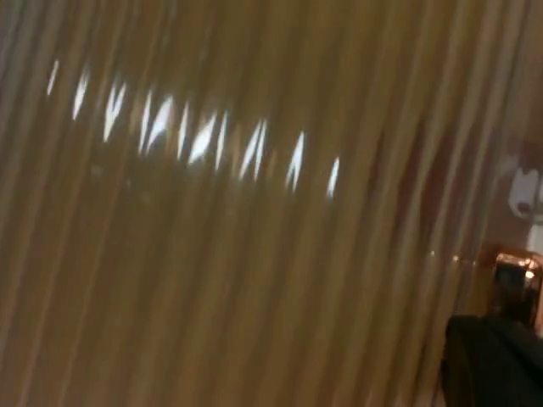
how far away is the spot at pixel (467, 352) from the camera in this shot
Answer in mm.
Approx. 102 mm
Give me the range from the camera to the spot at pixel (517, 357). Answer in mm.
Approx. 98 mm
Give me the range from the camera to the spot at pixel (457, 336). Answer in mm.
Approx. 109 mm
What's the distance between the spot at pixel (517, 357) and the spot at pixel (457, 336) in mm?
Approx. 13 mm
